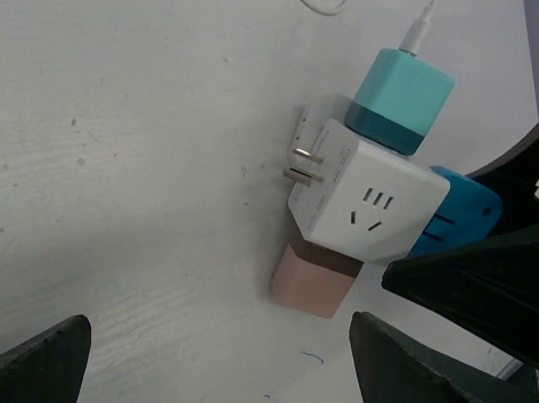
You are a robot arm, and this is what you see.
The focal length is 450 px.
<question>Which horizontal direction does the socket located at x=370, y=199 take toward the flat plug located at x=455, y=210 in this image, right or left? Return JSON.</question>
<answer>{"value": "right"}</answer>
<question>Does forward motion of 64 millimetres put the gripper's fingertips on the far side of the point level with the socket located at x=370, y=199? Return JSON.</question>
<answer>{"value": false}</answer>
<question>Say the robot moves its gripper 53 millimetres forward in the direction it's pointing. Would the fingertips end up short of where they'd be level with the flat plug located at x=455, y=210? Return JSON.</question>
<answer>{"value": true}</answer>
